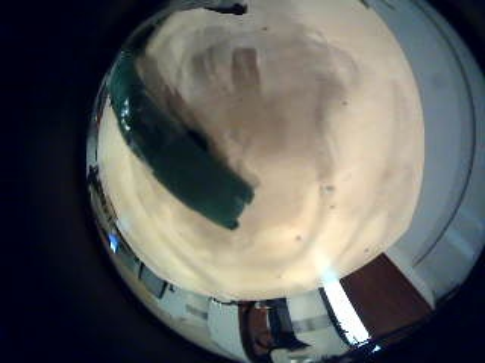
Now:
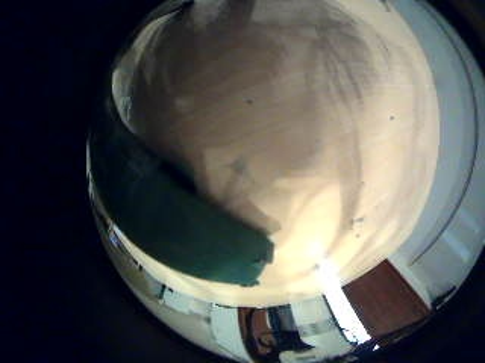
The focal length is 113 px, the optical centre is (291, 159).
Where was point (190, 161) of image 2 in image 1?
[205, 133]
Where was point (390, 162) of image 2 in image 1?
[350, 138]
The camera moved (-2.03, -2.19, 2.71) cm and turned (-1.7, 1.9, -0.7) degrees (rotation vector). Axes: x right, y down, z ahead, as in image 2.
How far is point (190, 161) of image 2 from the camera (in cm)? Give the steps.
Same point in image 1: (205, 133)
Lens distortion: too large to triangulate
Depth ~ 3.8 cm
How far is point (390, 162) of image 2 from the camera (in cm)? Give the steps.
Same point in image 1: (350, 138)
Lens distortion: too large to triangulate
Depth ~ 6.2 cm
